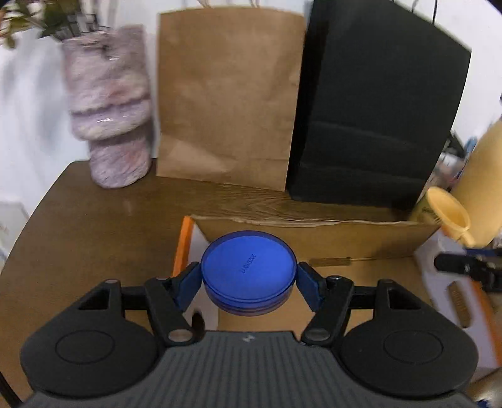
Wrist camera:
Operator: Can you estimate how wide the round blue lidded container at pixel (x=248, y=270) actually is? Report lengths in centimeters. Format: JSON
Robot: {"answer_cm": 5.6}
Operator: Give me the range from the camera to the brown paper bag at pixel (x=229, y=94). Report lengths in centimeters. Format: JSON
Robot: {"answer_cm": 28.3}
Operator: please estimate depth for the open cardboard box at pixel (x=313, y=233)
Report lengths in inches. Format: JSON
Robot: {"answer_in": 9.4}
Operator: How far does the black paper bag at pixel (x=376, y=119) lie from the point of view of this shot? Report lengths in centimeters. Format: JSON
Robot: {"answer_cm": 26.6}
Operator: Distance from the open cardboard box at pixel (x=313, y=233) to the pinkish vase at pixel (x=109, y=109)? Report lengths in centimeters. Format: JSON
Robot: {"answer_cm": 28.6}
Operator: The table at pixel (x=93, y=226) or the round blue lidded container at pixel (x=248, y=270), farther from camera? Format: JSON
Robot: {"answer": "table"}
